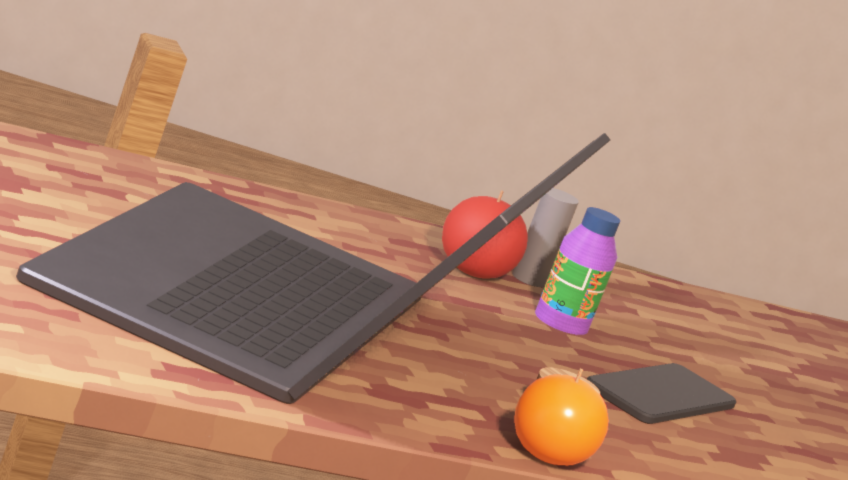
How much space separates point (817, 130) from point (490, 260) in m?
3.320

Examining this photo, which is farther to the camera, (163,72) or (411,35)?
(411,35)

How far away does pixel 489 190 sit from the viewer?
5.349 m

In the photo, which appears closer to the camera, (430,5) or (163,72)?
(163,72)

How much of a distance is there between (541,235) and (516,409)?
38.5 centimetres

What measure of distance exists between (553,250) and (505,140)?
3.124 metres

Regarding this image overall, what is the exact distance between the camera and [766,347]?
2.275 m

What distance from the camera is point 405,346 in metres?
1.957

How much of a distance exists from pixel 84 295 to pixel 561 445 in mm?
355

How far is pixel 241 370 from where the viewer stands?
69.65 inches

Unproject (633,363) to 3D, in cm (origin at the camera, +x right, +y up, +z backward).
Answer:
(17.4, -10.3, -210.7)

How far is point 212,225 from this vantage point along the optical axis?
6.645 feet

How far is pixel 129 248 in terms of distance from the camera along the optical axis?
1.912 m

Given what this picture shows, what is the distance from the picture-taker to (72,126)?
4998 millimetres

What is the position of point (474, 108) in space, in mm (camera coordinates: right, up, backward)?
(105, 274, -5285)

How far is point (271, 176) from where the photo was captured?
514.2 cm

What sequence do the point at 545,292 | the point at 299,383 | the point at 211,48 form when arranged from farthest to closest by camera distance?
1. the point at 211,48
2. the point at 545,292
3. the point at 299,383

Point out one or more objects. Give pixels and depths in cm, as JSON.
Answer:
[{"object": "cylinder", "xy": [545, 237], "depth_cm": 219.2}, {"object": "laptop", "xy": [243, 285], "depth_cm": 192.0}]
